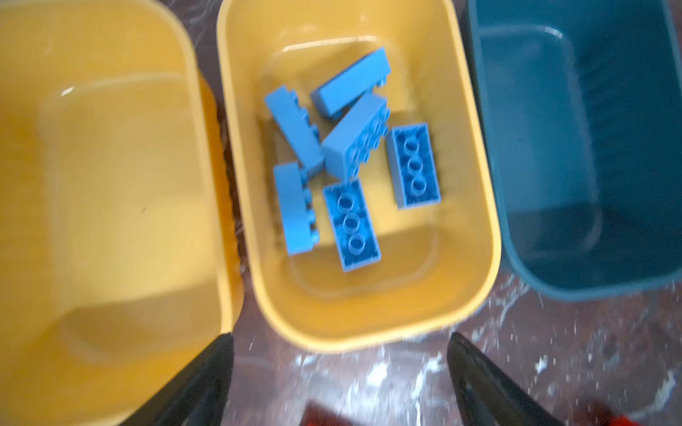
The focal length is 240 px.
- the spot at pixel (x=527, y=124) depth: 236 mm
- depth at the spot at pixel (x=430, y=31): 186 mm
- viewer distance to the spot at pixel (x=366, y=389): 211 mm
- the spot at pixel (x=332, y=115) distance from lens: 196 mm
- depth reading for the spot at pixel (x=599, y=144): 229 mm
